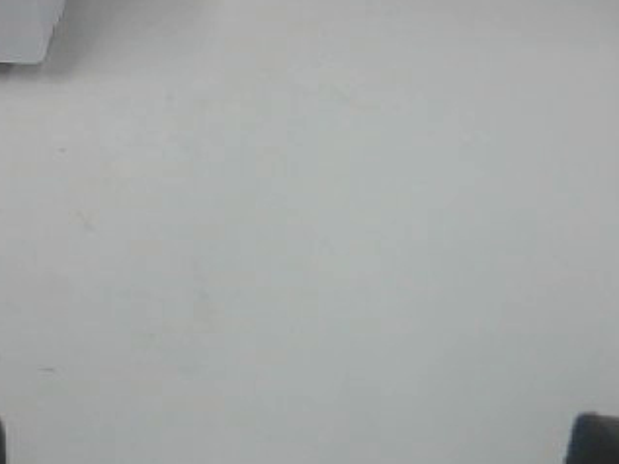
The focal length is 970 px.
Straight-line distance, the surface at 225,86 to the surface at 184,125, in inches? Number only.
1.5
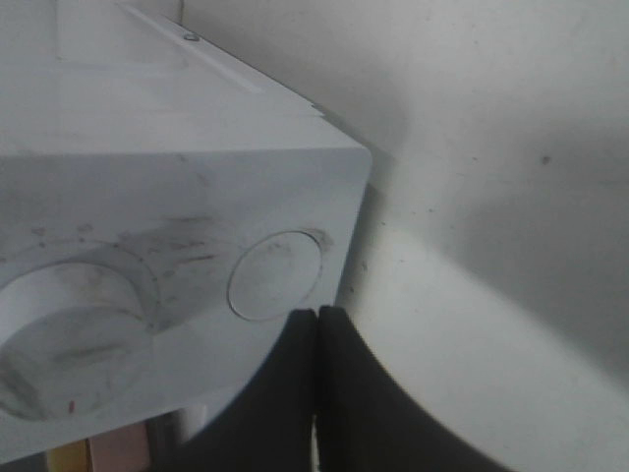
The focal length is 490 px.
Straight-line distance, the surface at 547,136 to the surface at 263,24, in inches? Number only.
6.5
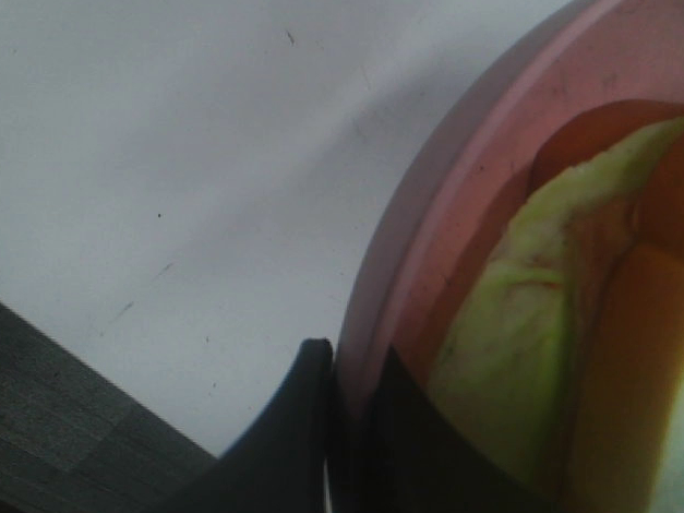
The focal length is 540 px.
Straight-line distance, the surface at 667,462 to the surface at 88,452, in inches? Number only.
50.3
